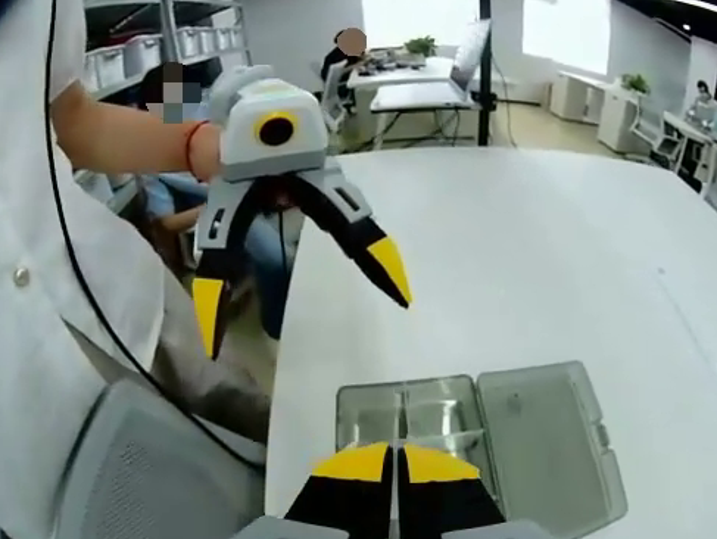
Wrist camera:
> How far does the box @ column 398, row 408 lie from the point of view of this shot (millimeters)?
267
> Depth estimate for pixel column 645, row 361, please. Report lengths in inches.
9.4
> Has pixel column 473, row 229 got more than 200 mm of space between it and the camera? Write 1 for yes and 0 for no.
1
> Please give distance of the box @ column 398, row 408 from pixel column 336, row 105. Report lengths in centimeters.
254.1
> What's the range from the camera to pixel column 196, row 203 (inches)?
40.4
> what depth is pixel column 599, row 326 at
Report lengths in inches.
11.5
